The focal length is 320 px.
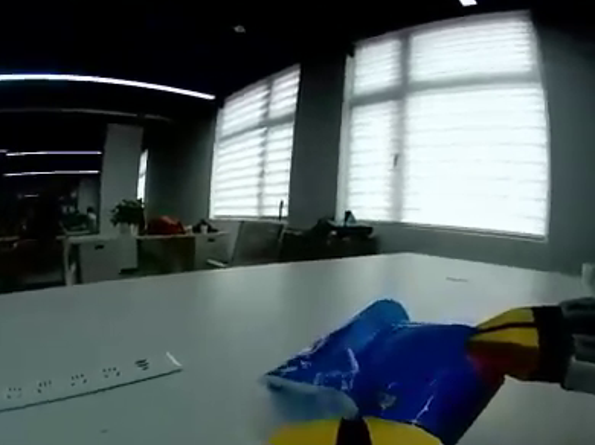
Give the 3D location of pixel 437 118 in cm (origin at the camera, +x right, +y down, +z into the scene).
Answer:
(99.9, -81.5, 218.0)

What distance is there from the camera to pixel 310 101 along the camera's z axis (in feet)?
10.052

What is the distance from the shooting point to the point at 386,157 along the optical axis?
8.170 ft

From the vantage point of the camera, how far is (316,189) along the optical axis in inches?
115.22

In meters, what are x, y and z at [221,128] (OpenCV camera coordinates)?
(-1.106, -1.339, 4.416)

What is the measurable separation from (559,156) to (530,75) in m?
0.640

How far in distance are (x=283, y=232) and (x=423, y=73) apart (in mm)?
1703

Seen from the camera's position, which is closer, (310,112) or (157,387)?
(157,387)

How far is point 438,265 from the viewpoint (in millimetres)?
1245

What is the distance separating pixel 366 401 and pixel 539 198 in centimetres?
210.4

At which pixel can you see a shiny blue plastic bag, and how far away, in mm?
[400, 366], 154 mm

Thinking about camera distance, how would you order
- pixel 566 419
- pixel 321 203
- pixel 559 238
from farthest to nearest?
pixel 321 203, pixel 559 238, pixel 566 419

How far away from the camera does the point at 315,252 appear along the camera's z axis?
2.455 m

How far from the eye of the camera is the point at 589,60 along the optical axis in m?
1.263

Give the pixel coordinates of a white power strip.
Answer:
(64, 383)

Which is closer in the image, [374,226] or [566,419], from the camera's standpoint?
[566,419]

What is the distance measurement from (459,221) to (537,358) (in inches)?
84.29

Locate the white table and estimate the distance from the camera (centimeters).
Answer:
[92,325], 43.3 centimeters

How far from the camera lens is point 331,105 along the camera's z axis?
112.50 inches

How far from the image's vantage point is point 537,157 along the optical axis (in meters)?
1.629
